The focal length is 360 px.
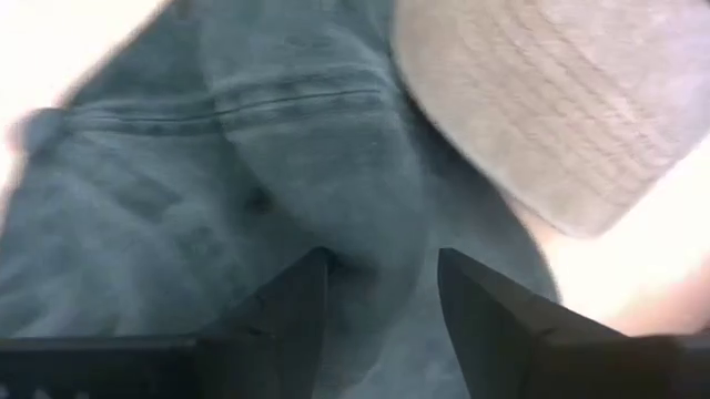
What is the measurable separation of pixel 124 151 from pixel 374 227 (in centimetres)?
8.7

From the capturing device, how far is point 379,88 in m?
0.112

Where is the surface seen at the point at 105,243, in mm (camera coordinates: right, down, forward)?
(-83, 14, 120)

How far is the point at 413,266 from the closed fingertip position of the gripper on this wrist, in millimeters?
16

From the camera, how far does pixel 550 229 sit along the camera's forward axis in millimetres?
168

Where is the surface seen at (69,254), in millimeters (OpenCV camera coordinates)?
(-96, 18, 121)

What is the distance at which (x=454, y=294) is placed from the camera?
94 millimetres

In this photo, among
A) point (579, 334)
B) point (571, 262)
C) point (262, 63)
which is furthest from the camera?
point (571, 262)

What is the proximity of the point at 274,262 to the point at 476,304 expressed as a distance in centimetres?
6.9

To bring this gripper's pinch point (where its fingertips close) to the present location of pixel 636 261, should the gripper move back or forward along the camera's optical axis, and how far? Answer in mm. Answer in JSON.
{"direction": "forward", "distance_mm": 69}

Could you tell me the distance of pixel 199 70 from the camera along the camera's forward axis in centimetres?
12.0

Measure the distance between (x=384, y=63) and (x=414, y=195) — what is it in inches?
1.72

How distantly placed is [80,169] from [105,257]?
3.1 cm

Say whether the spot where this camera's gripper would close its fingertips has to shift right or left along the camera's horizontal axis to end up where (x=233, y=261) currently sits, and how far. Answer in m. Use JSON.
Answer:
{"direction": "left", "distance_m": 0.051}

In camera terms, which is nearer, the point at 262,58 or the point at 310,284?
the point at 310,284

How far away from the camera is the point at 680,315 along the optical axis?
0.622 ft

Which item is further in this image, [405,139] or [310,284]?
[405,139]

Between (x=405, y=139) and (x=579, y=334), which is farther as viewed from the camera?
(x=405, y=139)

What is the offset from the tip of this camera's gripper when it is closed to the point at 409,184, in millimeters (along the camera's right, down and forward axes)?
(8, -24, 8)

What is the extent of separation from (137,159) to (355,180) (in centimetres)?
7.4

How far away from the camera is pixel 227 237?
0.123m

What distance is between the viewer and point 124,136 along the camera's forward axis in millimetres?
121

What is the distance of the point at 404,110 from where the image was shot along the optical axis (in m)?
0.119

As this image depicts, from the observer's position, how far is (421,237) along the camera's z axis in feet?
0.400

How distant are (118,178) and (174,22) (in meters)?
0.055

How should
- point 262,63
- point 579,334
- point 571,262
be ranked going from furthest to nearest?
point 571,262
point 262,63
point 579,334

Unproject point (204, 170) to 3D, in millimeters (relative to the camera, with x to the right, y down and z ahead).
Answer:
(-50, -11, 122)
